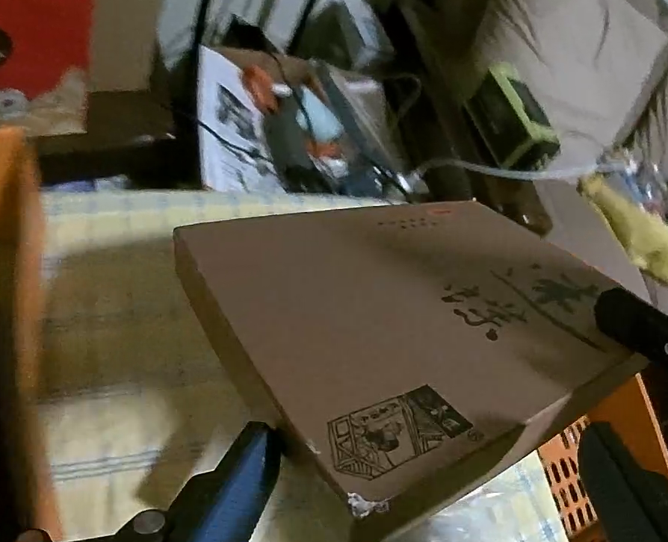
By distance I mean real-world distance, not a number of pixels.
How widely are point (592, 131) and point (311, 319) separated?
1.05 m

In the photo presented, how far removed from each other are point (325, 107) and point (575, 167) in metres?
0.62

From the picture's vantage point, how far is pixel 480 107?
23.21 inches

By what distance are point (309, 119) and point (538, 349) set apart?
60.5cm

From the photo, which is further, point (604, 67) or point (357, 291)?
point (604, 67)

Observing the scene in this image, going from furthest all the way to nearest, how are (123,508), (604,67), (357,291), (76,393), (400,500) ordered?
(604,67) > (76,393) > (123,508) > (357,291) > (400,500)

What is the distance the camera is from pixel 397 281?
0.571 feet

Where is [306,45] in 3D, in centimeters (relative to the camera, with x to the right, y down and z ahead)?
(-8.6, -53.7, 101.6)

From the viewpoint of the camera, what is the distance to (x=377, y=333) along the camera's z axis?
0.15 metres

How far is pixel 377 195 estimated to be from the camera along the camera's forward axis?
66.1 cm

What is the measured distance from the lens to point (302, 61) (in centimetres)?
72.1

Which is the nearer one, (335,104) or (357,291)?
(357,291)

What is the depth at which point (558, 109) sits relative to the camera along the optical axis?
858 millimetres

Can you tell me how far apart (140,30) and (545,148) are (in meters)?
0.57

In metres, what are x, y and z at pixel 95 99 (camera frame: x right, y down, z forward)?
(-0.371, -0.257, 0.596)

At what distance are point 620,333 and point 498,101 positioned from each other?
491mm

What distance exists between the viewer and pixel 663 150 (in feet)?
3.55

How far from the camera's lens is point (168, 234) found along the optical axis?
1.082ft

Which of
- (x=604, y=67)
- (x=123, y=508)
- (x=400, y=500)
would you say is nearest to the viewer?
(x=400, y=500)

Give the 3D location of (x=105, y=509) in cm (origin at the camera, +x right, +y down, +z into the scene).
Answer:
(-13.8, 12.9, 21.6)

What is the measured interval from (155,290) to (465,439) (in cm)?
25.1

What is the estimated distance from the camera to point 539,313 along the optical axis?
6.49 inches

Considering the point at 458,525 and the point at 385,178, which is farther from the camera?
the point at 385,178
